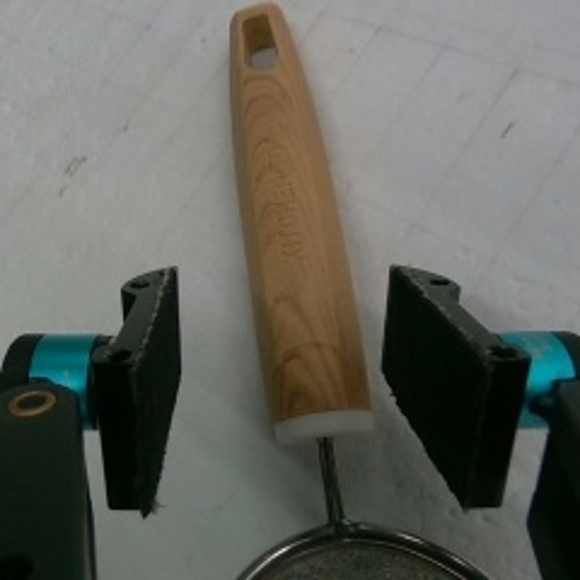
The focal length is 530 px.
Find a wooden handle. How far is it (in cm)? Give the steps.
Position in the image: (298, 271)
Endpoints: (243, 229), (336, 214)
Size in pixels = sqrt((336 - 243)^2 + (229 - 214)^2) = 94 px
Actual size ≈ 2.3 cm
Distance from the camera = focal length * actual size / size in pixels = 530 * 2.3 / 94 = 13.0 cm
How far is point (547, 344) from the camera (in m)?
0.078
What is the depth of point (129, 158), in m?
0.166
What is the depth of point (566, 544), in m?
0.064
